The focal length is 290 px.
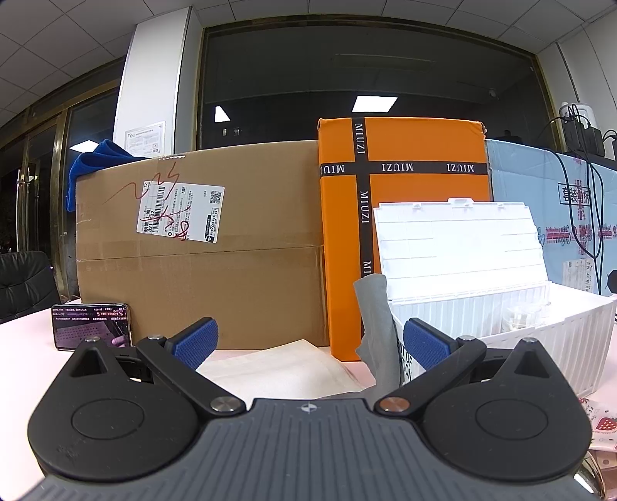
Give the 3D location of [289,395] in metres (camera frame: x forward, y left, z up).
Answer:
(0.248, 0.019, -0.135)

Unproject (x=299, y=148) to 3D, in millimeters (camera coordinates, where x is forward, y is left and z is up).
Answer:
(360, 14, 134)

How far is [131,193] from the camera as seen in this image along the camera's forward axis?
36.2cm

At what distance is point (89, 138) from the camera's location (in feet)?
7.06

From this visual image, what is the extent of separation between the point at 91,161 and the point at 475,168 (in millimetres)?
554

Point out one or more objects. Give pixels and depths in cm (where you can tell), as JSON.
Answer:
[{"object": "orange MIUZI box", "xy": [401, 185], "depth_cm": 30.3}, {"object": "beige cloth", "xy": [285, 370], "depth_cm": 29.2}, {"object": "brown carton", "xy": [201, 247], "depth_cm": 36.7}, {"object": "white plastic storage box", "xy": [572, 347]}, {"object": "phone", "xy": [91, 326], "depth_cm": 34.5}, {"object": "grey cloth", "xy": [376, 328], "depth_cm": 22.5}]

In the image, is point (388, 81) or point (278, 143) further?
point (388, 81)

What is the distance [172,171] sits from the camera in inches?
14.29

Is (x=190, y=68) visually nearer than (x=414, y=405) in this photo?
No

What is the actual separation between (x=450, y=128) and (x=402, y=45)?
2.67m

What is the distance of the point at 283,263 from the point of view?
0.37m

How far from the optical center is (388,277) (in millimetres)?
264

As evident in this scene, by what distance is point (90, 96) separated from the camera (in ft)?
6.10

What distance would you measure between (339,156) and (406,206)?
91 mm

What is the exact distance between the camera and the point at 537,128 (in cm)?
214.4

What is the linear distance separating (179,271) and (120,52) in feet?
9.13

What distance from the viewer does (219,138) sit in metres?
3.16
